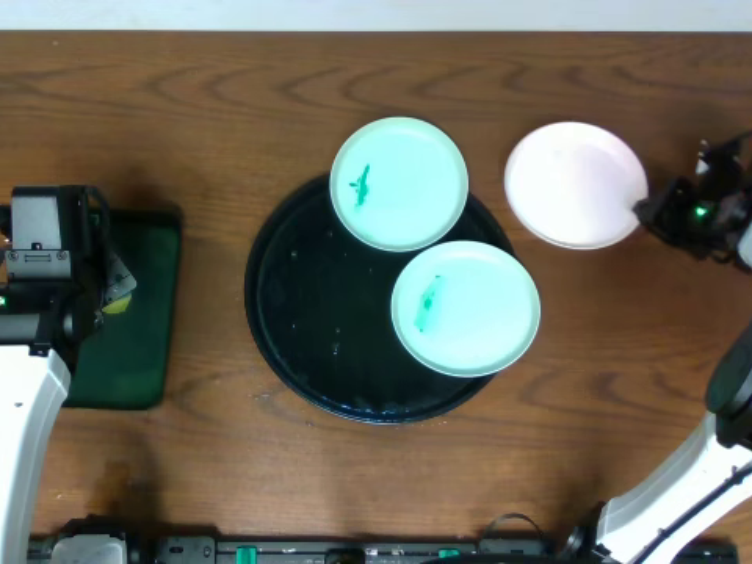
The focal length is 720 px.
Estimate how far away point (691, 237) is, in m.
0.83
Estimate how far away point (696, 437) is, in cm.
58.9
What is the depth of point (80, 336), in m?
0.54
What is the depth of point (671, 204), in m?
0.84
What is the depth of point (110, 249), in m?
0.68
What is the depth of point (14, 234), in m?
0.55
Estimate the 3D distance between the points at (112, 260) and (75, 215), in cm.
11.3
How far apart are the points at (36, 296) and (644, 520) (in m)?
0.54
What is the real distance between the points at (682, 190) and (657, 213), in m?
0.04
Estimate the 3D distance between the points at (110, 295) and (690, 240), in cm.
65.7
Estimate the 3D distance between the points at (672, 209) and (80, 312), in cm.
69.0
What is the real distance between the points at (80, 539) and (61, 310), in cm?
27.9
